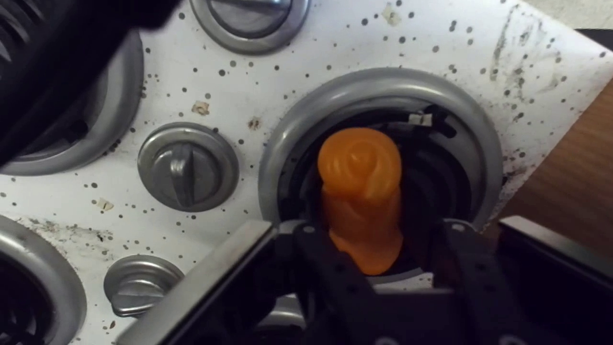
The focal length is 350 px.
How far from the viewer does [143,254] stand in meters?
0.231

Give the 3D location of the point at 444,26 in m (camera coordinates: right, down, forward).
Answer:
(0.067, -0.071, 0.169)

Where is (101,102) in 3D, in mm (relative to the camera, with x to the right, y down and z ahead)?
(-104, -36, 179)

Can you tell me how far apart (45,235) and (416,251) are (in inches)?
8.76

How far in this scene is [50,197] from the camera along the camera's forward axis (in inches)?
8.24

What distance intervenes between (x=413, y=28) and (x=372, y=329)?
146 mm

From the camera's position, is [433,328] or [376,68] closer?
[433,328]

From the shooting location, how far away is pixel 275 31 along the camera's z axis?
0.167 metres

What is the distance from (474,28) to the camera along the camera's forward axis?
17.0 cm

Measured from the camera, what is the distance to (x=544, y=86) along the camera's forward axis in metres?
0.181

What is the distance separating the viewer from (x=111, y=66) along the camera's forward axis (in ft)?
0.563

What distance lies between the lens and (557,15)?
168 millimetres

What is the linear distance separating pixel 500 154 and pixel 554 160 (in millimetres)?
33

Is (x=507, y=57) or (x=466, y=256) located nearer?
(x=466, y=256)

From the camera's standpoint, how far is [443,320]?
0.084m

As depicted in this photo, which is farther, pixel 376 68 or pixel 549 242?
pixel 376 68

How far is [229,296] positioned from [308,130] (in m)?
0.104

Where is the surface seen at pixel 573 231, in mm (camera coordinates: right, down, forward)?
(126, 28, 166)

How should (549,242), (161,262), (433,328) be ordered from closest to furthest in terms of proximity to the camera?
(433,328) < (549,242) < (161,262)

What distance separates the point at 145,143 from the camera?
19.0cm

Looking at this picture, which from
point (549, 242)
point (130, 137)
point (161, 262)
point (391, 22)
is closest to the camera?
point (549, 242)

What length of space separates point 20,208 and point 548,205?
0.983 feet

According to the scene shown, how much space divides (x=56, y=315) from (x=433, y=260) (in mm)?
248
